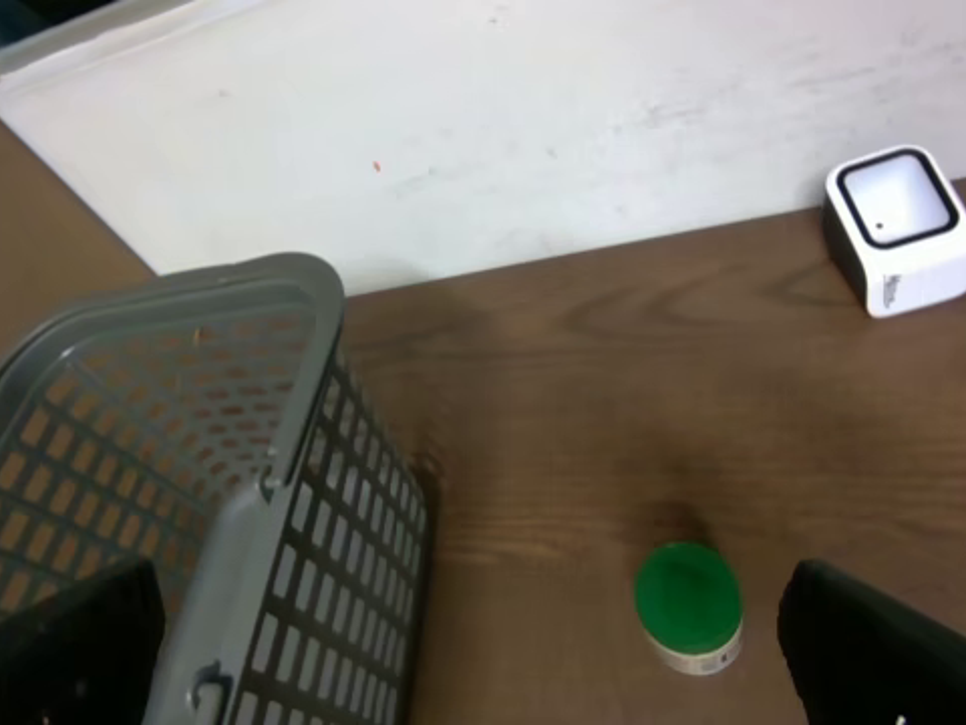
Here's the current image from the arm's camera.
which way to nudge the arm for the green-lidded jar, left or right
My answer: right.

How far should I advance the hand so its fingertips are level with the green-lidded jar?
I'd say 24.1 centimeters.

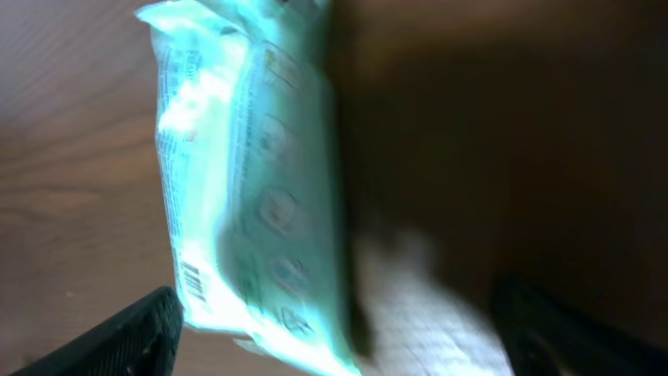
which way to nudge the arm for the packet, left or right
My answer: left.

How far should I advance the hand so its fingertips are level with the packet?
I'd say 2.5 centimeters.

